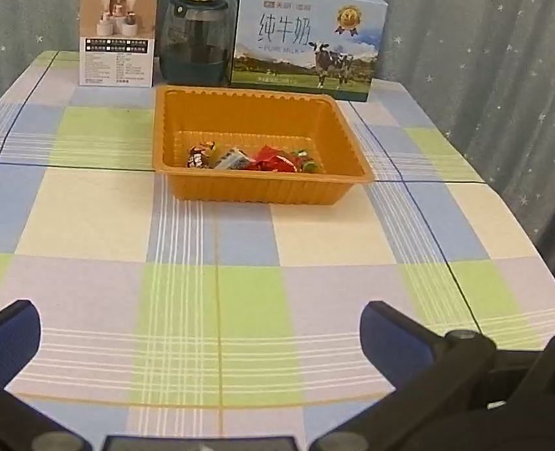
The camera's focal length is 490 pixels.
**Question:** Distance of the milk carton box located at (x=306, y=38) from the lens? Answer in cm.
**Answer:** 82.6 centimetres

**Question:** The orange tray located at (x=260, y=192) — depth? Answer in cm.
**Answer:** 60.1 centimetres

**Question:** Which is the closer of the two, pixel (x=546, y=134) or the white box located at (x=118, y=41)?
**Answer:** the white box located at (x=118, y=41)

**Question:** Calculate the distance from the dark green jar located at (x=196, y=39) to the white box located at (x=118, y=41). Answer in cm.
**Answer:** 13.6 centimetres

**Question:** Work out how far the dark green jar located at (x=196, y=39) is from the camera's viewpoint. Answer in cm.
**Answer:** 78.9 centimetres

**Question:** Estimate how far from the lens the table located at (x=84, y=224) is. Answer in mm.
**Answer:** 530 millimetres

